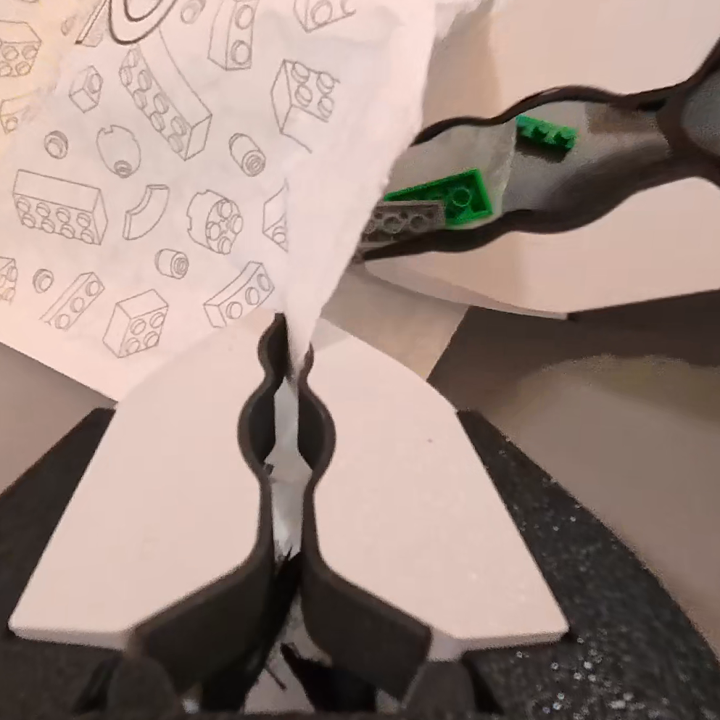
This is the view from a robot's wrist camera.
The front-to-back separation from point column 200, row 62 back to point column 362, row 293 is 6cm.
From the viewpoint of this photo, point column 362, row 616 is 7cm away.
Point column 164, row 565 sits 7cm from the camera.
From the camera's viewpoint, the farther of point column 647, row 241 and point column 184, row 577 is point column 647, row 241.
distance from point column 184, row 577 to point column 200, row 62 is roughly 12cm
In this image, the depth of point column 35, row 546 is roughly 7cm.
